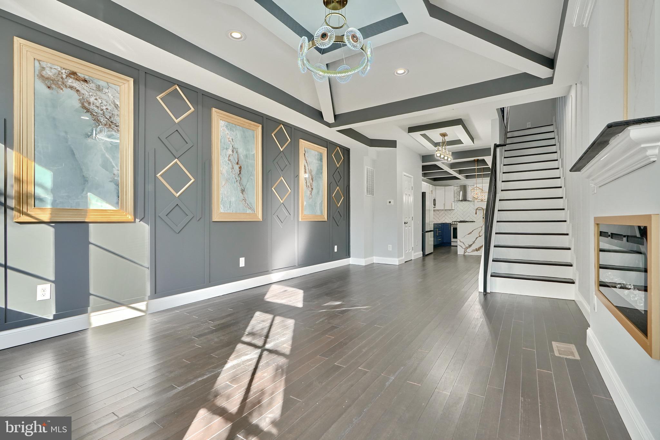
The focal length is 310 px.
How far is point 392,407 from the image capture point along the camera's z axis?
168 cm

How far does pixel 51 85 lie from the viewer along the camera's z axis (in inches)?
105

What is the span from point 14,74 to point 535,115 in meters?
10.2

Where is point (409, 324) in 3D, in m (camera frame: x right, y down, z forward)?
(0.78, 1.03, 3.01)

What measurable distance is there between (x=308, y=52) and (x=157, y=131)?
2.02 m

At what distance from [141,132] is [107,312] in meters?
1.87

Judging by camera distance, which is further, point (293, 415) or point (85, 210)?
point (85, 210)

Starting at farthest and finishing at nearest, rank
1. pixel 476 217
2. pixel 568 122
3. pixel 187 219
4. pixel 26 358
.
pixel 476 217
pixel 568 122
pixel 187 219
pixel 26 358

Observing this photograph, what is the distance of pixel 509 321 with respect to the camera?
3.11 m

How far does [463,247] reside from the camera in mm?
9203

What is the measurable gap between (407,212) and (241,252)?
15.1 ft

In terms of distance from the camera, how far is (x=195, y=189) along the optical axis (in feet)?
12.5

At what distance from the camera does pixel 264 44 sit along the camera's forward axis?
3502 mm

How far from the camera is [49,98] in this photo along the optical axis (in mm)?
2646

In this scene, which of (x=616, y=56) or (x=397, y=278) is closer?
(x=616, y=56)

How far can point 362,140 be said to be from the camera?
6586 millimetres

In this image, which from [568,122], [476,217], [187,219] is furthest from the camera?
[476,217]

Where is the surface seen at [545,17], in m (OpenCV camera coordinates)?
(1.98, -1.85, 2.82)

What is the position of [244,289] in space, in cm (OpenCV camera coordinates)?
(-124, 100, 446)

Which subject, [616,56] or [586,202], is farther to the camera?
[586,202]

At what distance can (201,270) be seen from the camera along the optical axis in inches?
153

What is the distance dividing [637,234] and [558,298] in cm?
319

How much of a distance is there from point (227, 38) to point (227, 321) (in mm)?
2967
